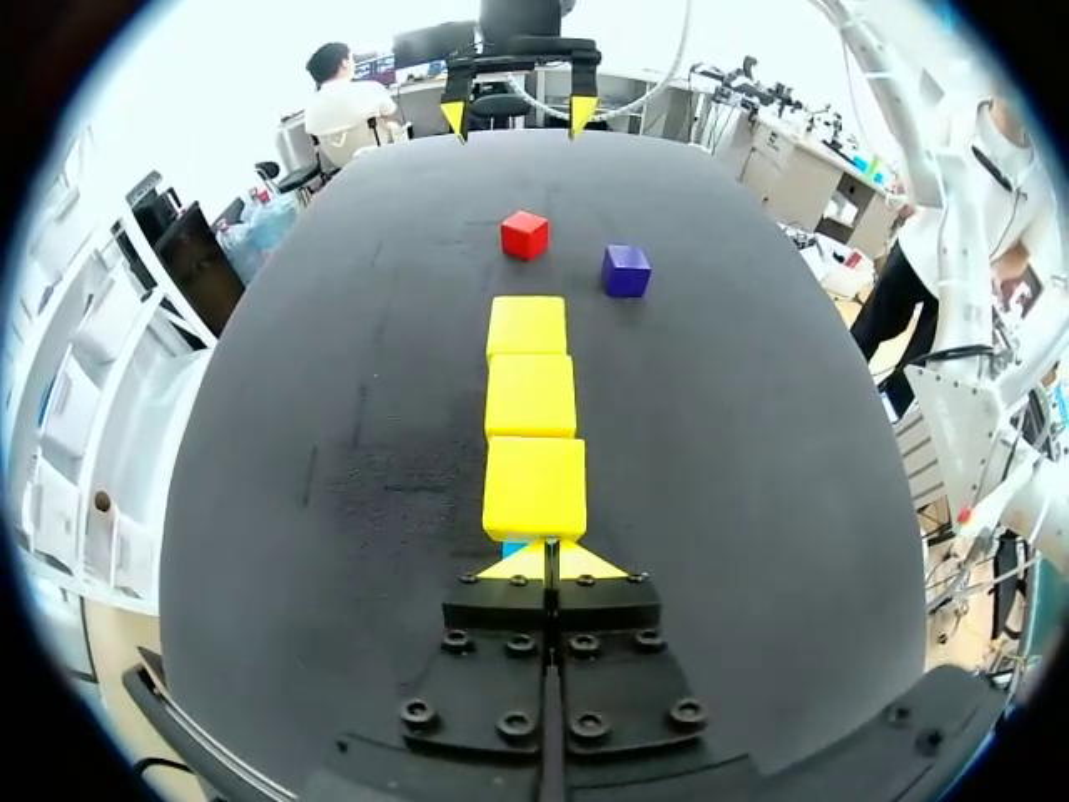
With a depth crop keeping only points closer than some threshold, which of the purple cube at x=625, y=268 or the end yellow cube at x=525, y=321 could be kept while the other is removed?
(A) the purple cube
(B) the end yellow cube
Answer: B
Starting at the camera, which would the arm touch after the shorter straight move, the end yellow cube at x=525, y=321 or the purple cube at x=625, y=268?
(A) the purple cube
(B) the end yellow cube
Answer: B
